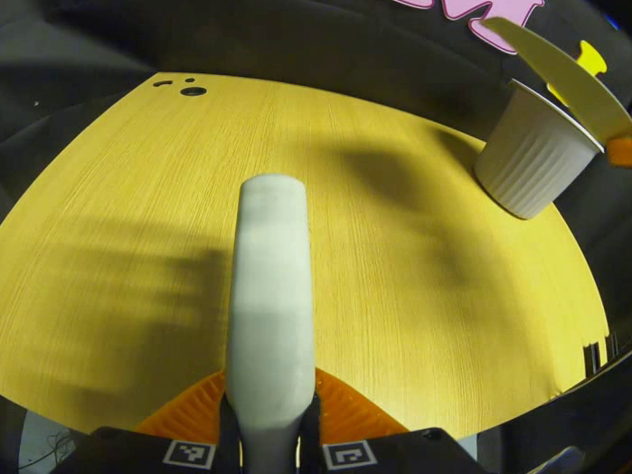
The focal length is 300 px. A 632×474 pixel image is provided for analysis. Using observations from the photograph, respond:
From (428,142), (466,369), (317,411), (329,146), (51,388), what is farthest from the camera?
(428,142)

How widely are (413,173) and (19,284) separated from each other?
0.562m

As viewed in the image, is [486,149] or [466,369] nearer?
[466,369]

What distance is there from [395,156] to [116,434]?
1.696 ft

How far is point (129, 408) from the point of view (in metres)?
0.148

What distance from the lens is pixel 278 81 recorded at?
57.6 cm

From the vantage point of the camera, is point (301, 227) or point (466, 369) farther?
point (466, 369)

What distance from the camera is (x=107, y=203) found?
0.261m

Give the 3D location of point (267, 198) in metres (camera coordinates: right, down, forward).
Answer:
(-0.024, -0.022, 0.142)

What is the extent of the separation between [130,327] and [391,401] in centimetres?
23.8

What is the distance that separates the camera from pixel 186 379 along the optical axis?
0.181 metres

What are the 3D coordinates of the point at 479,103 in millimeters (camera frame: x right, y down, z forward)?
(425, -368, 565)

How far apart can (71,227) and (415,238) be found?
0.404m

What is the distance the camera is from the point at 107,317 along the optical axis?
0.619 feet

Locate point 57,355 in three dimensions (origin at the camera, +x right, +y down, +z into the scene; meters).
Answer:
(-0.210, 0.116, 0.148)

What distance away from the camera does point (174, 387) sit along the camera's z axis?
173 mm

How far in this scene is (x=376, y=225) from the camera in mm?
347

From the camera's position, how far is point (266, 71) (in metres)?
0.551

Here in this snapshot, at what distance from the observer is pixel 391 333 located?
0.259 metres

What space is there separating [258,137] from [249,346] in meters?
0.375

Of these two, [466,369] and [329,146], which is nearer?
[466,369]

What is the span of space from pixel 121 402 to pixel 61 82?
717 millimetres

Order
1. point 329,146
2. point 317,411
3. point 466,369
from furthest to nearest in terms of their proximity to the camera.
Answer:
point 329,146, point 466,369, point 317,411
